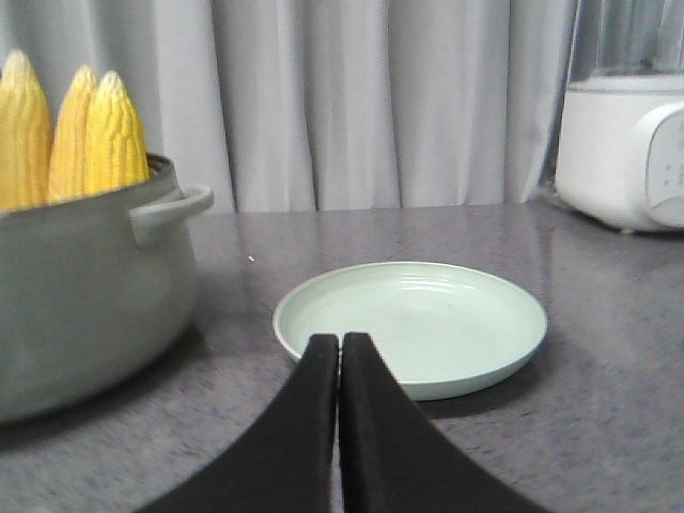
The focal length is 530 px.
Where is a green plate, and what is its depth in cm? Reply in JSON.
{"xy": [452, 328], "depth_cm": 41.6}
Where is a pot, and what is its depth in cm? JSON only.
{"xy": [98, 280], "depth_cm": 33.3}
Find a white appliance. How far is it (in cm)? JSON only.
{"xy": [621, 143], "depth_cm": 59.3}
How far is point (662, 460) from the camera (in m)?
0.282
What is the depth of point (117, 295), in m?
0.342
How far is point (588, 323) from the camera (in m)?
0.430
